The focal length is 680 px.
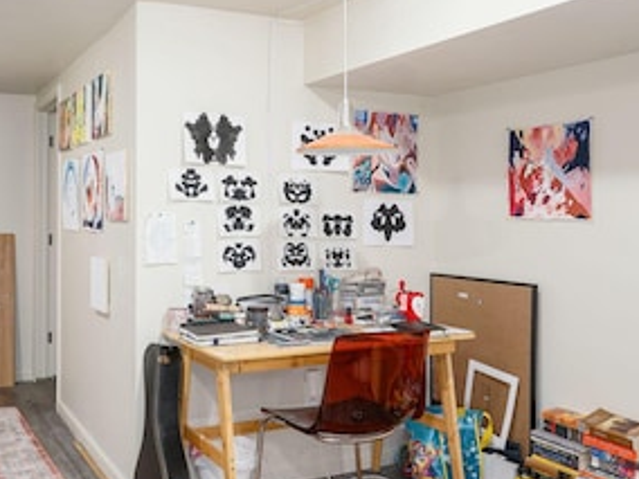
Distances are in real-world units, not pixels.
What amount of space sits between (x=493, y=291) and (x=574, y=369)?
20.6 inches

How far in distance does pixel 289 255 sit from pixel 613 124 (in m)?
1.56

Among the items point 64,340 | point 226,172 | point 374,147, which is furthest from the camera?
point 64,340

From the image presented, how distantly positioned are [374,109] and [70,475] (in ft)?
8.30

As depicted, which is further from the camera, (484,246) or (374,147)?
(484,246)

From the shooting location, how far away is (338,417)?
2873mm

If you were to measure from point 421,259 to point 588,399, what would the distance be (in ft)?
3.58

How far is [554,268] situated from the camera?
3488mm

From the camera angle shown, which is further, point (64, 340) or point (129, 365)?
point (64, 340)

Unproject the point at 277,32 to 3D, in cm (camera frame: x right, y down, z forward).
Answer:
(-22, -107, 347)

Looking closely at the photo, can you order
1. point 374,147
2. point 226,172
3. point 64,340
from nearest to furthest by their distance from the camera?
point 374,147 < point 226,172 < point 64,340

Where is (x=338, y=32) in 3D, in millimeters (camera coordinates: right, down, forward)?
(79, -1002, 3309)

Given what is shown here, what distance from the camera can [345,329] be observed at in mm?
3211

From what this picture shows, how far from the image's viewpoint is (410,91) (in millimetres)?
3868

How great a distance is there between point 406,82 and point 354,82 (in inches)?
10.5

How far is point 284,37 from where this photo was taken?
3492 millimetres

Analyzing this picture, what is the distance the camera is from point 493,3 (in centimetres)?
258

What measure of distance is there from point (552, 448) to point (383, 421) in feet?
2.62

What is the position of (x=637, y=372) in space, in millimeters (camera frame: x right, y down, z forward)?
(1287, 539, 3181)

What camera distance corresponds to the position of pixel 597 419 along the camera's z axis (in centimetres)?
316

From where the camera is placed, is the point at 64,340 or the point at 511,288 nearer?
the point at 511,288

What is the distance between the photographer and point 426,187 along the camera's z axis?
4060 mm

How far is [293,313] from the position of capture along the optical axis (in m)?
3.27
